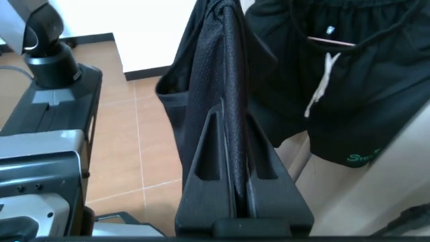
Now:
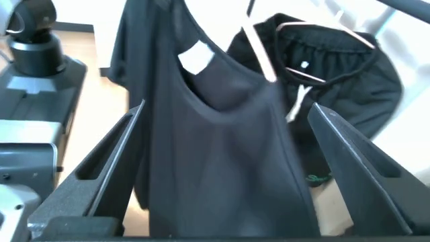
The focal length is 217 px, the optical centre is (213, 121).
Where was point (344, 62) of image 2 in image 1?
[379, 17]
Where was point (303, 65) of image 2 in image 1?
[328, 31]
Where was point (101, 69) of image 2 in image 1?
[125, 74]
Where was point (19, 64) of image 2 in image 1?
[38, 78]
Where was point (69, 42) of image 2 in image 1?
[93, 53]
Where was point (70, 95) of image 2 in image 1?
[89, 102]
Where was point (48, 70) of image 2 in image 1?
[65, 81]
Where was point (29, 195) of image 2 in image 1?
[59, 202]
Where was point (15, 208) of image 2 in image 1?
[47, 215]
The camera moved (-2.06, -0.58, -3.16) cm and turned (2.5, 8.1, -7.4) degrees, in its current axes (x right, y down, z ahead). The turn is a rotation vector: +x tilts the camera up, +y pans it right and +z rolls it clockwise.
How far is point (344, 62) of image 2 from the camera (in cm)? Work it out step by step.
In image 1: (379, 17)
Lens distortion: small
Without the rotation = (379, 17) rotated by (-2.5, -8.1, 7.4) degrees = (342, 55)
Shift in y = 55 − 62 = -7 px, too small to triangulate
Estimated depth ≈ 49.7 cm
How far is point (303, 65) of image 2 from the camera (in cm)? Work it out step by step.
In image 1: (328, 31)
Lens distortion: small
Without the rotation = (328, 31) rotated by (-2.5, -8.1, 7.4) degrees = (299, 60)
Shift in y = 60 − 65 = -5 px, too small to triangulate
Estimated depth ≈ 53.8 cm
